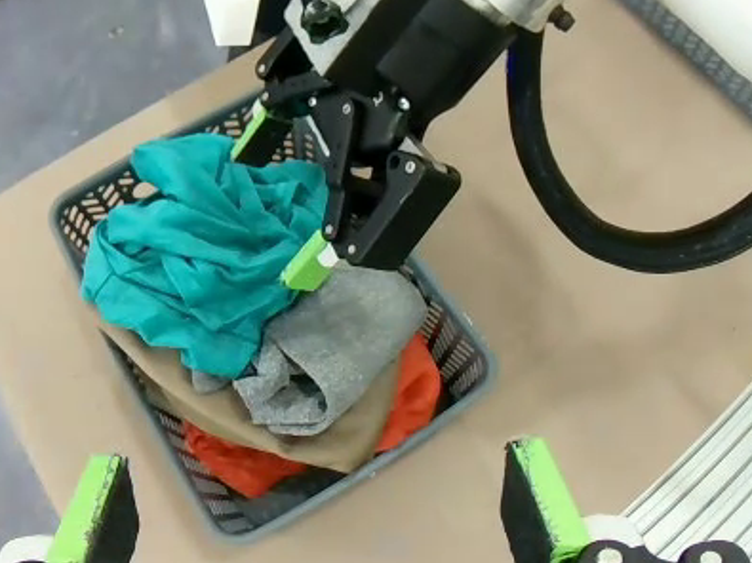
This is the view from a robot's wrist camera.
**Question:** What is the distance between the camera and the grey garment at (322, 350)?
**Answer:** 41.5 centimetres

**Question:** Not the length, the width: how wide is the grey garment at (322, 350)?
**Answer:** 6.9 centimetres

**Question:** What's the distance from my viewpoint to the teal cloth T-shirt at (183, 265)?
**Answer:** 39.9 centimetres

